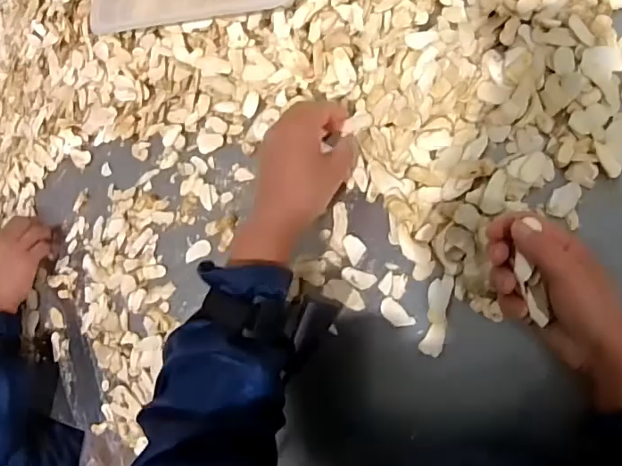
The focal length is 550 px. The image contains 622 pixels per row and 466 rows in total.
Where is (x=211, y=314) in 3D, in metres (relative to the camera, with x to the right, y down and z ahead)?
(-0.077, 0.065, 0.422)

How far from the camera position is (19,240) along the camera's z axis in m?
0.675

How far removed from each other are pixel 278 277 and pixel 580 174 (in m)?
0.273

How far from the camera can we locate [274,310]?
0.434m

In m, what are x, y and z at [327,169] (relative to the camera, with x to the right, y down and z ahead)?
(0.014, -0.054, 0.468)

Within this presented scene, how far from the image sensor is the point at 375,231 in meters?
0.515

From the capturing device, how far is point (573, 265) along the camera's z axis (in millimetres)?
356

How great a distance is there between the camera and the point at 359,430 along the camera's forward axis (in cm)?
47.3

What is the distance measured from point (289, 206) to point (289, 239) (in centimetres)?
2.8

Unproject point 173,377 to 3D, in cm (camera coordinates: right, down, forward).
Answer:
(-10.6, 11.7, 41.3)

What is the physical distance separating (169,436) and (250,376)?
0.257 ft

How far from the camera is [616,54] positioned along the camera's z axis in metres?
0.424

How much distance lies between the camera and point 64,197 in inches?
29.13

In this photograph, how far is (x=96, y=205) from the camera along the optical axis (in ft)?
2.297

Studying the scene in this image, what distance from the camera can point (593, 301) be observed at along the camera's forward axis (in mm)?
342
